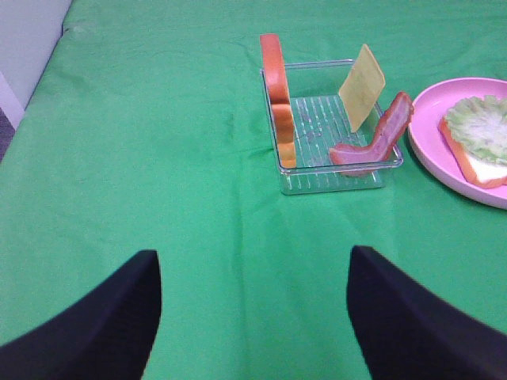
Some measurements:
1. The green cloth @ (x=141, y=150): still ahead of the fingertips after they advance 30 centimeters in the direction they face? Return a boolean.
true
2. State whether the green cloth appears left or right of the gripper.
left
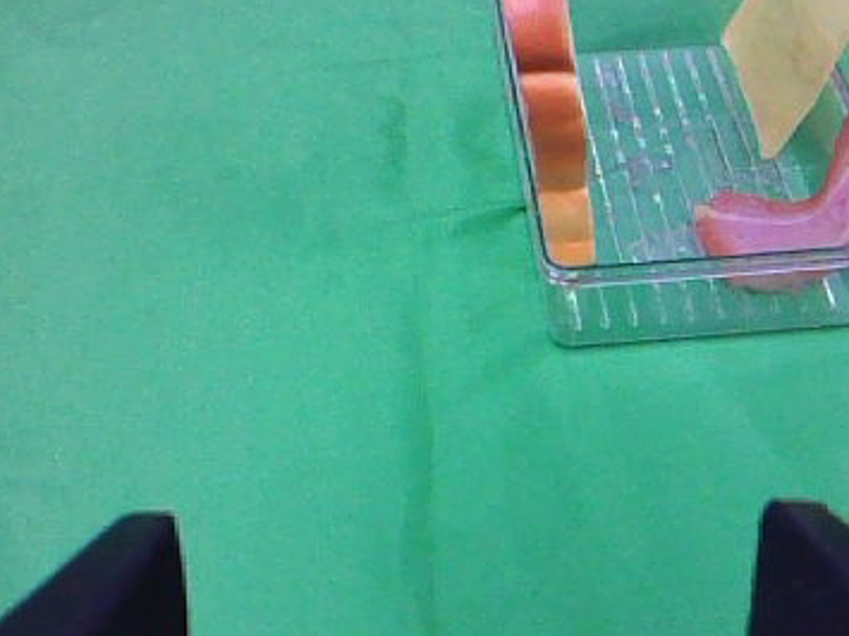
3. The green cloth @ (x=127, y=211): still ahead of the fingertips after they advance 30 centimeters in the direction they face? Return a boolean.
true
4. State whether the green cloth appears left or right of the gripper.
left
